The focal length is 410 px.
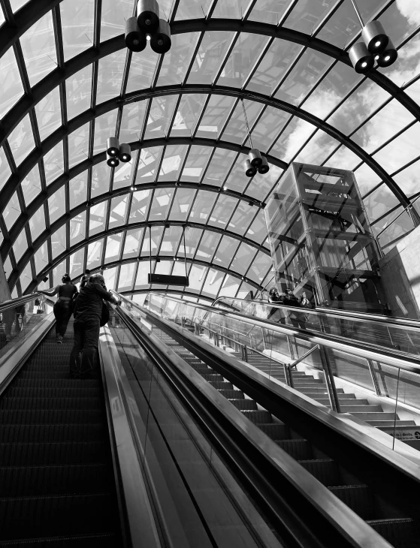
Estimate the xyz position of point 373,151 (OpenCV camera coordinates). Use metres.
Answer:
(8.22, -6.19, 20.58)

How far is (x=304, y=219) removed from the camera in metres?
16.7

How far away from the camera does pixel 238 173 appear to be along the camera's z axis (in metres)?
24.5

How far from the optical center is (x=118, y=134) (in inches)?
766

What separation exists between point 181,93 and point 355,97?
807 centimetres

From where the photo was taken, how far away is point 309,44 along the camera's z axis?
16.8 metres

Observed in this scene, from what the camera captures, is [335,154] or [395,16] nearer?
[395,16]

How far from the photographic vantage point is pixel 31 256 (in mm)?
21953

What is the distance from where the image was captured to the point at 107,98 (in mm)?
17219

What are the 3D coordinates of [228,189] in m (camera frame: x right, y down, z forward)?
(1.12, -5.25, 25.34)

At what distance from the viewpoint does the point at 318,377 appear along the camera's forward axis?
5133 mm

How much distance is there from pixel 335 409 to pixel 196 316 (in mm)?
7327

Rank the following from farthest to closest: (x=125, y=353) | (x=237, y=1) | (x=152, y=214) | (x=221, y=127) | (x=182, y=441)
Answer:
1. (x=152, y=214)
2. (x=221, y=127)
3. (x=237, y=1)
4. (x=125, y=353)
5. (x=182, y=441)

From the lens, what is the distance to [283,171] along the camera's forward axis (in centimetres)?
2409

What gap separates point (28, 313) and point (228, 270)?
948 inches

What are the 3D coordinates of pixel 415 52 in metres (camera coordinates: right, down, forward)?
(8.33, -8.95, 16.52)

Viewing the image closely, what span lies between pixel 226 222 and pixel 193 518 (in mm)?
26613

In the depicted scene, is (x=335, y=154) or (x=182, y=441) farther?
(x=335, y=154)

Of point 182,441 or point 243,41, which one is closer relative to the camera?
point 182,441

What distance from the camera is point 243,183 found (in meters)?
25.3

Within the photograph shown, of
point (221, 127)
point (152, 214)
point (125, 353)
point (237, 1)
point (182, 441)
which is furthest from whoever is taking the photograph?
point (152, 214)

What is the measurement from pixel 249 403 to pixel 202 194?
21760 mm

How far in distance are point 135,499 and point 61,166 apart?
756 inches
